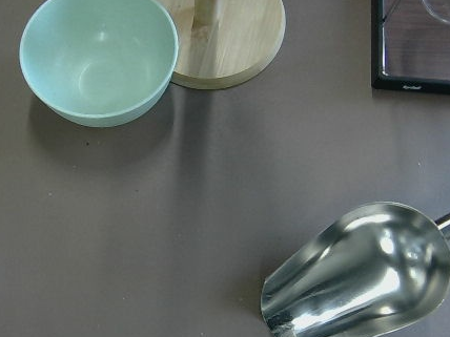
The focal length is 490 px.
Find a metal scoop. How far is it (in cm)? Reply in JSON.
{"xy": [375, 271], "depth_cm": 38.1}
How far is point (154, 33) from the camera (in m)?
0.438
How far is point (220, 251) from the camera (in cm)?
41.9
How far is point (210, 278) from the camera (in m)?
0.413
